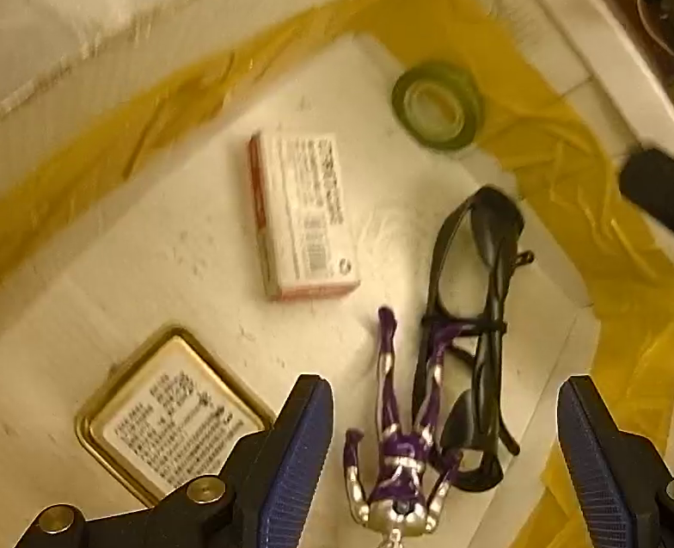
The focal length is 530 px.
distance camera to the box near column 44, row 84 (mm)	71
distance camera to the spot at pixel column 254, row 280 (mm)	214
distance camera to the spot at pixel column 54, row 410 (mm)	165
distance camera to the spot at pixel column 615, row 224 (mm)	244
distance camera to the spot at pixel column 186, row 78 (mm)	125
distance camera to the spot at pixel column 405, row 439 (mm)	198
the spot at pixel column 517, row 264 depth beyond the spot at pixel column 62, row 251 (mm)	110
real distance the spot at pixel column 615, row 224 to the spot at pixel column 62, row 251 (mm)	250
